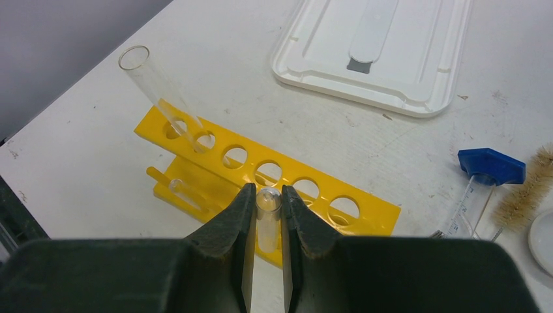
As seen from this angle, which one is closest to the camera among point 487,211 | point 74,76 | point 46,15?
point 487,211

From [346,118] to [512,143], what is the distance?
0.576 ft

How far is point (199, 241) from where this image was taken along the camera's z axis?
0.075 metres

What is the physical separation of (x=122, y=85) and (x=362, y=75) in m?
0.329

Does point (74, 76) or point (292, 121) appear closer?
point (292, 121)

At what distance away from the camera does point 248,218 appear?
0.098 m

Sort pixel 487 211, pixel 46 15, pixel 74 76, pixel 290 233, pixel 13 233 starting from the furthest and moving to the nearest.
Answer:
1. pixel 74 76
2. pixel 46 15
3. pixel 13 233
4. pixel 487 211
5. pixel 290 233

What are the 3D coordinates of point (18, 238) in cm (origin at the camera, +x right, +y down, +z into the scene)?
(-30.2, 9.7, 33.0)

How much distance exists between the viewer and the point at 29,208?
0.336 m

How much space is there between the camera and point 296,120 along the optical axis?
0.342m

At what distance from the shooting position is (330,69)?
357mm

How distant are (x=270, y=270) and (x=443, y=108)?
0.837ft

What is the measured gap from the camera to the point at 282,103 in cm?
35.5

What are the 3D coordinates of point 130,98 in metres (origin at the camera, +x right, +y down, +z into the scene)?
(-0.200, -0.080, 0.390)

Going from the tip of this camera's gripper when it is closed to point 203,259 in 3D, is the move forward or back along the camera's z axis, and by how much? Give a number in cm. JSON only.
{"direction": "back", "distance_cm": 10.8}

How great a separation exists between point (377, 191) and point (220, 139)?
0.562 feet

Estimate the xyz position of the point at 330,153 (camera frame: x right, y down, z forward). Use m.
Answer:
(0.063, -0.003, 0.318)

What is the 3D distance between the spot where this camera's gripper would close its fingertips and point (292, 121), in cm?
20.3

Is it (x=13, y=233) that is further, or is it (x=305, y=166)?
(x=13, y=233)

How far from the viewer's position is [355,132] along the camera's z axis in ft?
1.068

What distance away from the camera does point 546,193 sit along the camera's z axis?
0.864ft

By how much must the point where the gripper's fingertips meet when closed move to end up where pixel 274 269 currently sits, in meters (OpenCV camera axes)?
(0.003, 0.092, 0.126)

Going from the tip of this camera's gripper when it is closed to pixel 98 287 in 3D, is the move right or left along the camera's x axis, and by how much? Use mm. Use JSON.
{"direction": "left", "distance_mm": 16}

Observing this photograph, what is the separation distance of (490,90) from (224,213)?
365 millimetres

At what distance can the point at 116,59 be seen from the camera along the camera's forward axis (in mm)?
426

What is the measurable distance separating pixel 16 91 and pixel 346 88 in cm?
47.8
